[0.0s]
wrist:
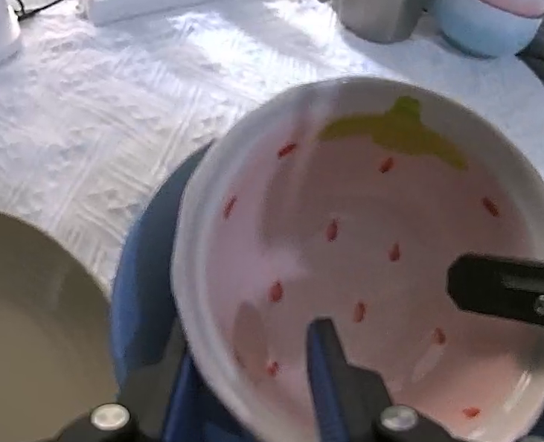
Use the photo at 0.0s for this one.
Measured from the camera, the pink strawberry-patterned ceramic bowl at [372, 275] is 16 centimeters away.
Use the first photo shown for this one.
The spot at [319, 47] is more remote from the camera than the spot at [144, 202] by 11 centimeters.
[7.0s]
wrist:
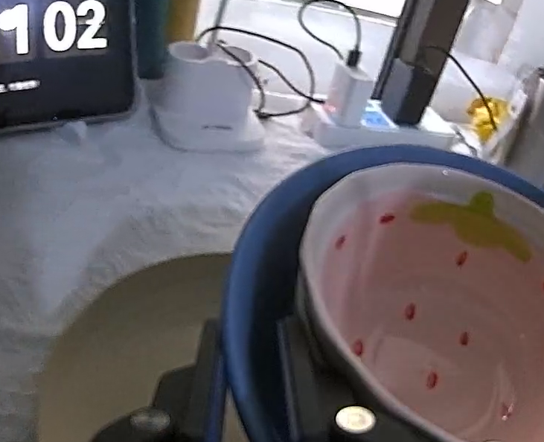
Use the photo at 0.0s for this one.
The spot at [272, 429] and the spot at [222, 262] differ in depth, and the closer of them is the spot at [272, 429].
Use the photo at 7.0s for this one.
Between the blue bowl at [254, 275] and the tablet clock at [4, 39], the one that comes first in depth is the blue bowl.
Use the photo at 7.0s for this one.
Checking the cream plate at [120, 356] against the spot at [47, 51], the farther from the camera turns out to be the spot at [47, 51].
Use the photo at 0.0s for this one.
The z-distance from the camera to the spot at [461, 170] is 15 centimeters.
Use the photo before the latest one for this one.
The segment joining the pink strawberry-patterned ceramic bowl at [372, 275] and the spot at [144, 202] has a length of 14 centimeters.
